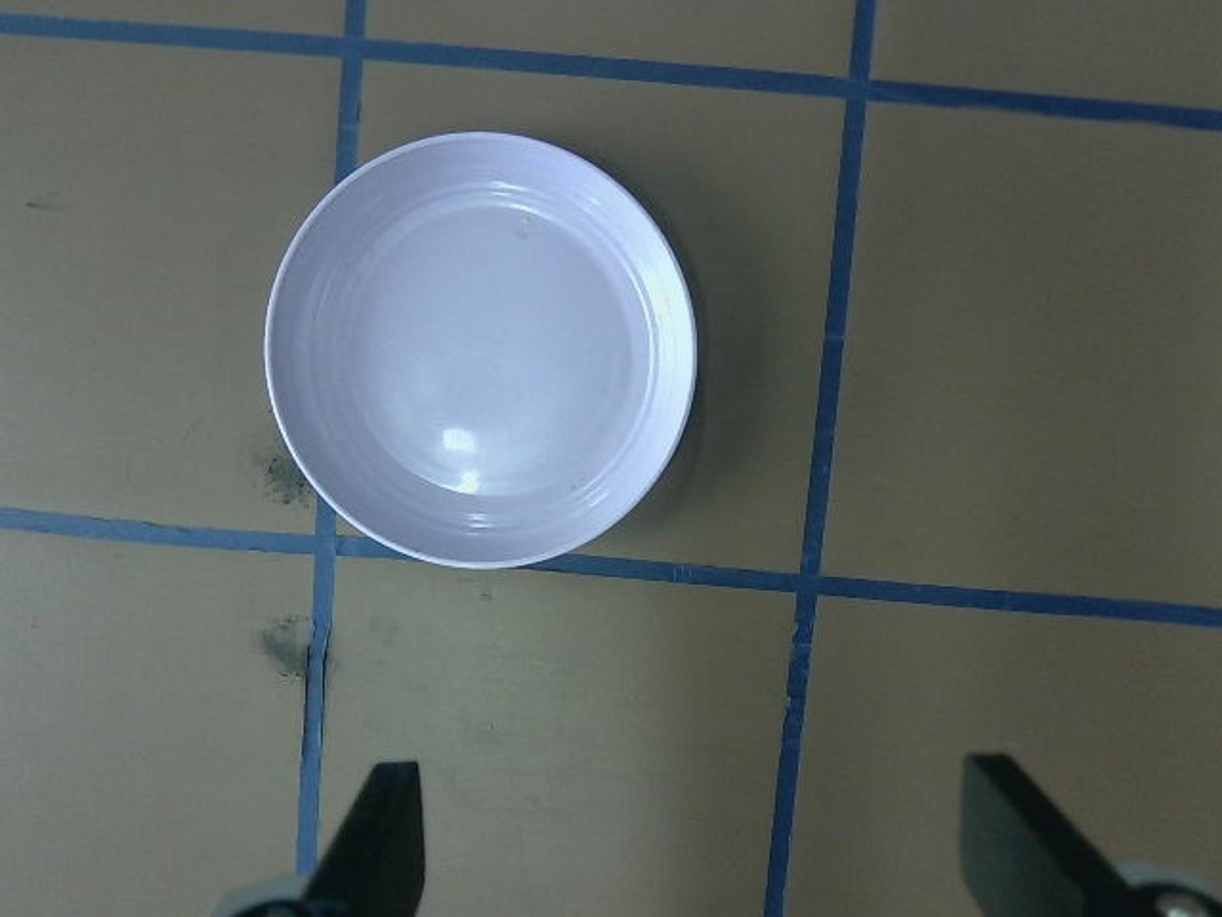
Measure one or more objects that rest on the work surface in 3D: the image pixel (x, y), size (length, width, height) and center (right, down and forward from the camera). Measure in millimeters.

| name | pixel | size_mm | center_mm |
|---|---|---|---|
| white plate | [480, 348] | [194, 191, 25] | [-61, -49, 420] |

